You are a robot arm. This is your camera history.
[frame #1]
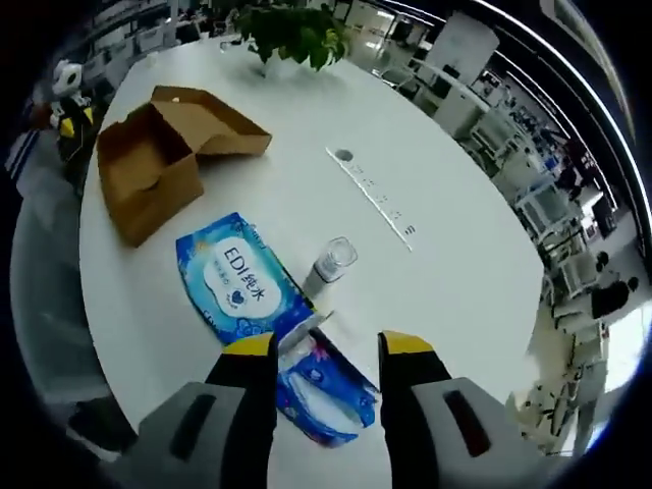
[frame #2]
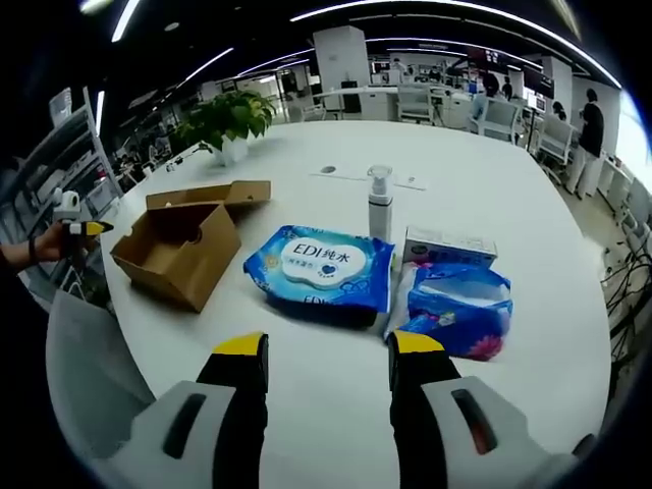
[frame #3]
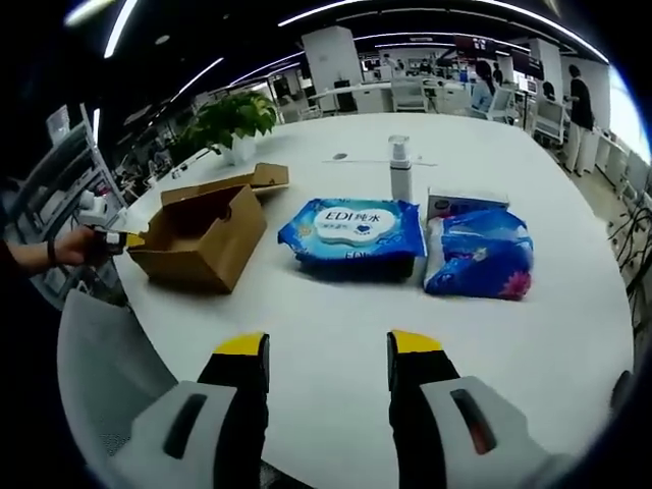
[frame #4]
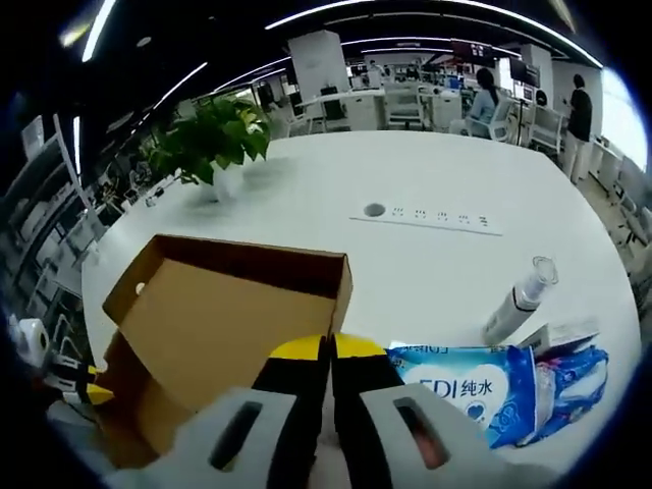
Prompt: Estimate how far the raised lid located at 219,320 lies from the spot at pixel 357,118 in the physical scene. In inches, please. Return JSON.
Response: {"value_in": 121.5}

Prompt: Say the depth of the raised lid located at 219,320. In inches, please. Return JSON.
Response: {"value_in": 6.6}

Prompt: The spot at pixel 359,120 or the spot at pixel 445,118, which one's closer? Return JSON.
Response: {"value": "spot at pixel 445,118"}

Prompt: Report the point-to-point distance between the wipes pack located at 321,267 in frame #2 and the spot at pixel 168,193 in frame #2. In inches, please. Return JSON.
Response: {"value_in": 19.5}

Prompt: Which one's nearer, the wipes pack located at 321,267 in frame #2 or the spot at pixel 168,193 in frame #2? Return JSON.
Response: {"value": "wipes pack located at 321,267 in frame #2"}

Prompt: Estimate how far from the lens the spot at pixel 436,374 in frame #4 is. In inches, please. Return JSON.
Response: {"value_in": 5.8}

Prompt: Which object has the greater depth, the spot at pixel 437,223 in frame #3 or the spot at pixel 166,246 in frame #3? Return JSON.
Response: {"value": "spot at pixel 166,246 in frame #3"}

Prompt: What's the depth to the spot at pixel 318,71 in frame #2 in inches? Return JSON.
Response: {"value_in": 170.1}

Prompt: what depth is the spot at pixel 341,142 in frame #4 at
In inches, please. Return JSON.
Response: {"value_in": 29.9}

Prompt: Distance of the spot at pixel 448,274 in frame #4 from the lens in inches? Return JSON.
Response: {"value_in": 10.4}

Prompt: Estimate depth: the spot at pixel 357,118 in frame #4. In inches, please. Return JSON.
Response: {"value_in": 103.9}

